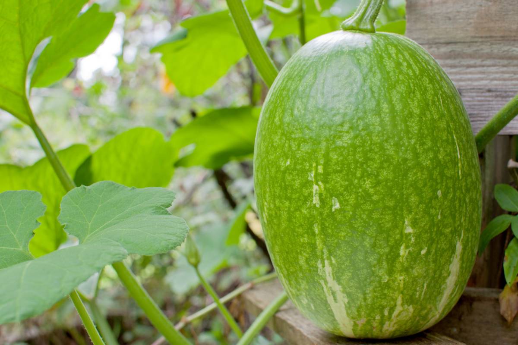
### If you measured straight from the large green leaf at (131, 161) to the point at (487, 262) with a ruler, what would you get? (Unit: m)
Measured in 3D, the distance from the large green leaf at (131, 161) to the point at (487, 262) is 0.417 m.

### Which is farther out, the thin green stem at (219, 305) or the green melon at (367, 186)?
Between the thin green stem at (219, 305) and the green melon at (367, 186), the one lying at greater depth is the thin green stem.

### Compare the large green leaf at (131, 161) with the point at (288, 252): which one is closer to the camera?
Comparing the large green leaf at (131, 161) with the point at (288, 252), the nearer to the camera is the point at (288, 252).

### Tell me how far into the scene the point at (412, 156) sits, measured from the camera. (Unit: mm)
Measured from the camera, the point at (412, 156) is 600 mm away.

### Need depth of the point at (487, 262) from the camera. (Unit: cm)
The depth of the point at (487, 262) is 76.0 cm.

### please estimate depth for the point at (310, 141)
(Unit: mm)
Along the camera's viewing axis, the point at (310, 141) is 614 mm out.

